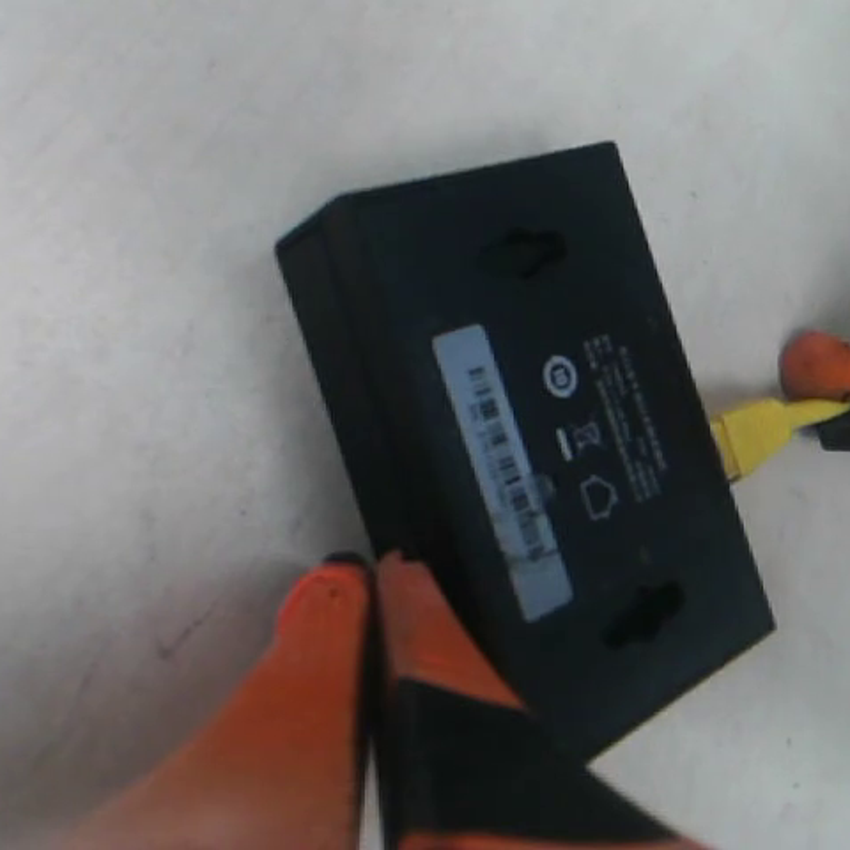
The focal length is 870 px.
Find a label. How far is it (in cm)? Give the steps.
Position in the image: (525, 535)
Opposite edges: (455, 332), (551, 612)
Apparent size = √((551 - 455)² + (612 - 332)²) = 296 px
Actual size ≈ 3.8 cm
Distance from the camera = focal length × actual size / apparent size = 870 × 3.8 / 296 = 11.2 cm
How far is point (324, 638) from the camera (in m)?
0.091
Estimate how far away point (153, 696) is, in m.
0.111
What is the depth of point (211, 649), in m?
0.115
